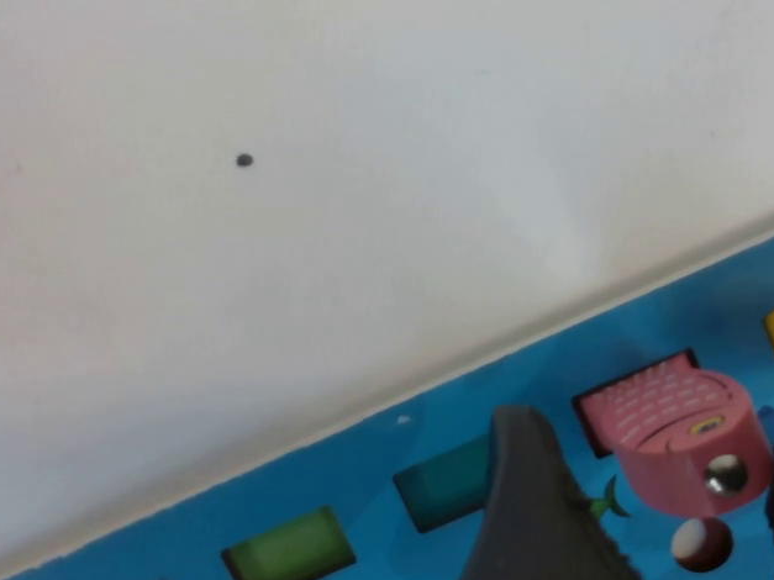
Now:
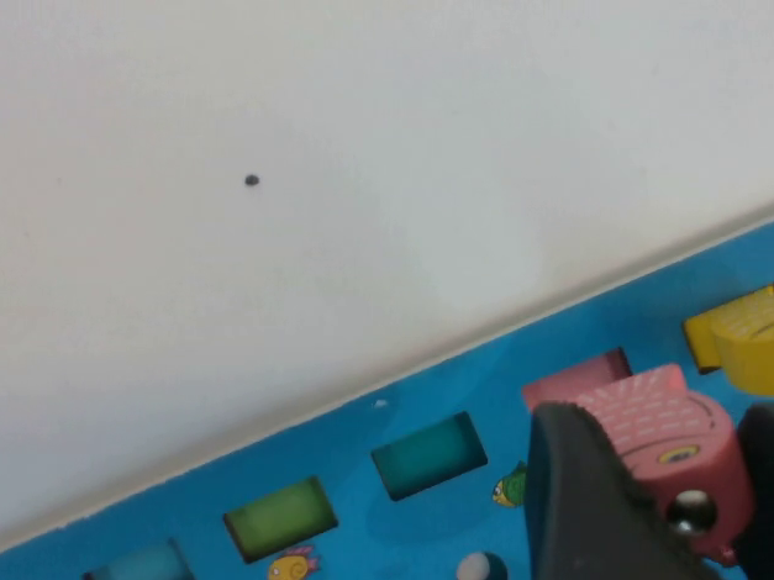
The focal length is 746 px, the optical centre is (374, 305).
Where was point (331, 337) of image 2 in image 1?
[343, 342]
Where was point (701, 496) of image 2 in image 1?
moved
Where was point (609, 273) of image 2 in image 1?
[675, 259]
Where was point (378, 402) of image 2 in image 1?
[400, 419]
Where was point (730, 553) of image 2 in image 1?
on the gripper
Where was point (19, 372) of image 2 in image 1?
out of view
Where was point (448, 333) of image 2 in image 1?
[482, 335]
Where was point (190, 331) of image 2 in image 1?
[177, 338]
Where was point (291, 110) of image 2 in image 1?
[288, 71]
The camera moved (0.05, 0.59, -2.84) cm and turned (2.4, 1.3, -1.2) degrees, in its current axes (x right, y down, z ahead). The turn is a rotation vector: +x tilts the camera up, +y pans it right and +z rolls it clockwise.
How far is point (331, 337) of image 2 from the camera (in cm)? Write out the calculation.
Match in image 1: (343, 342)
Lens distortion: small
Without the rotation = (343, 342) rotated by (-2.4, -1.3, 1.2) degrees = (325, 373)
Parallax in y = 373 - 337 = 36 px
Pixels from centre = 373 - 305 = 68 px
Depth = (focal length * move down - pixels from centre * move ahead) / parallax = (746 * 0.59 - 68 * (-2.84)) / 36 = (440.14 - (-193.12)) / 36 = 633.26 / 36 = 17.6 cm
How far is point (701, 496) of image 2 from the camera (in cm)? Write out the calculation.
Match in image 1: it moved, so can't triangulate
Depth by eye: about 10.3 cm
